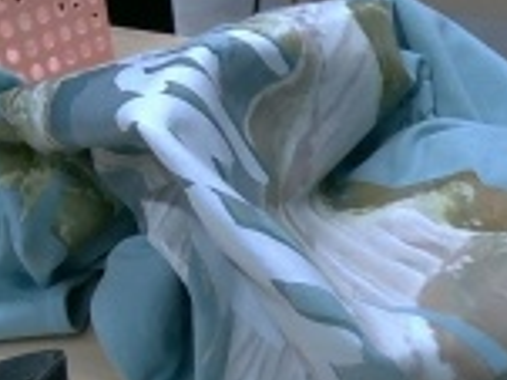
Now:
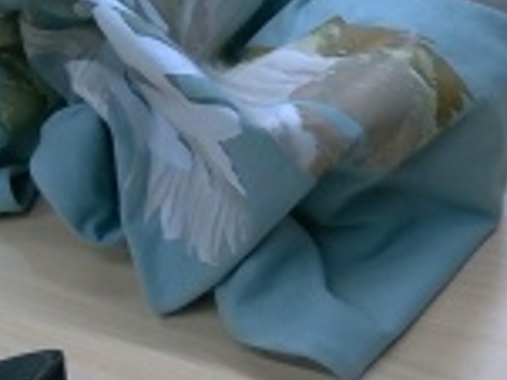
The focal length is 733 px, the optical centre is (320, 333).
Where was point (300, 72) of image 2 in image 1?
[425, 246]
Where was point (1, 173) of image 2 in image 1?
[57, 288]
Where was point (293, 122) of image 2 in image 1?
[428, 351]
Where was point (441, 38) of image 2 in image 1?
out of view
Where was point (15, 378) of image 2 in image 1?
on the gripper
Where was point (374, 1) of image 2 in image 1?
out of view
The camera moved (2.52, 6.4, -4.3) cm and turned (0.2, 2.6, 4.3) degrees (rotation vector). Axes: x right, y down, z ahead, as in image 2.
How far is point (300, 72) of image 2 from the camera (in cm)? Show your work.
Match in image 1: (425, 246)
Lens distortion: small
With the camera's turn undone = (425, 246) rotated by (-0.2, -2.6, -4.3) degrees = (385, 243)
Disparity in y = 243 − 72 = 171 px
Pixels from centre = 243 − 333 = -90 px
Depth = (focal length × move down − pixels from centre × move ahead) ÷ disparity = (733 × 6.4 − (-90) × (-4.3)) ÷ 171 = (4691.2 − 387) ÷ 171 = 4304.2 ÷ 171 = 25.2 cm
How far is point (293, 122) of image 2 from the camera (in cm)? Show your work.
Match in image 1: (428, 351)
Lens distortion: small
With the camera's turn undone = (428, 351) rotated by (-0.2, -2.6, -4.3) degrees = (395, 347)
Disparity in y = 347 − 122 = 225 px
Pixels from centre = 347 − 333 = 14 px
Depth = (focal length × move down − pixels from centre × move ahead) ÷ disparity = (733 × 6.4 − 14 × (-4.3)) ÷ 225 = (4691.2 − (-60.2)) ÷ 225 = 4751.4 ÷ 225 = 21.1 cm
